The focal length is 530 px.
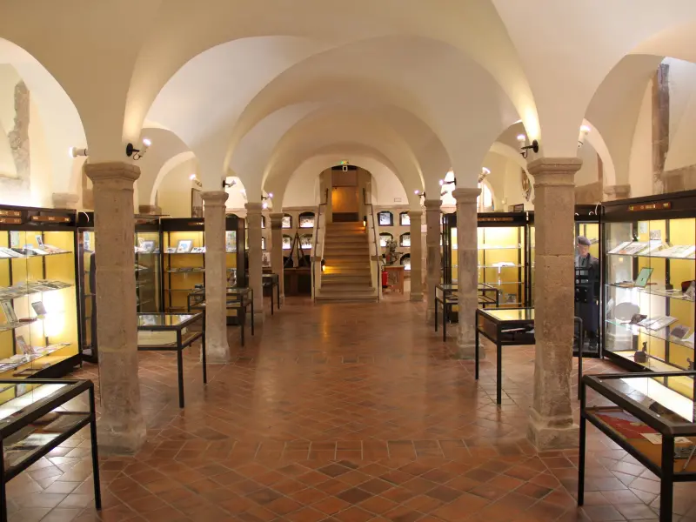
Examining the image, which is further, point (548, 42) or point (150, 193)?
point (150, 193)

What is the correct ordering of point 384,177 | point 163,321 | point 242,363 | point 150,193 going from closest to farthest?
1. point 163,321
2. point 242,363
3. point 150,193
4. point 384,177

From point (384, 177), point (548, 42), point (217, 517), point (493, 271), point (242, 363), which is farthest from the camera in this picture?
point (384, 177)

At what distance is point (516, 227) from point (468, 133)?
3561 millimetres

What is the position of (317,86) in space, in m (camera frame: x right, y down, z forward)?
(-0.53, -2.99, 9.11)

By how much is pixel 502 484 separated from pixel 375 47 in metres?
5.72

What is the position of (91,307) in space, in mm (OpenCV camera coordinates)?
(-4134, 751, 8586)

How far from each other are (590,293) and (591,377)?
5.15 meters

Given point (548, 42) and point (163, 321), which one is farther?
point (163, 321)

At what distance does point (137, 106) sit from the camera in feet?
17.2

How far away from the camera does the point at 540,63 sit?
4.88 m

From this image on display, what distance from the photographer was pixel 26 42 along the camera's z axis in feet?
15.7

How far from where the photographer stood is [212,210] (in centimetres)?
852

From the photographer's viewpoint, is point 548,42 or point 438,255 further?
point 438,255

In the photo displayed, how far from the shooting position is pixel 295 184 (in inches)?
947

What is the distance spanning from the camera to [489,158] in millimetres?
18859

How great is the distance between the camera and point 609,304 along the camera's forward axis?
8062mm

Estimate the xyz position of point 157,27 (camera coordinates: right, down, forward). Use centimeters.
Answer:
(-175, -215, 489)

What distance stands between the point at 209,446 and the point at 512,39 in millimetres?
4745

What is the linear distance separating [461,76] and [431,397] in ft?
14.8

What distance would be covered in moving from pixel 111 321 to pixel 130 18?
2736mm

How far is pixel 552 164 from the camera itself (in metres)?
4.93

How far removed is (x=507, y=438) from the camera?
521 centimetres
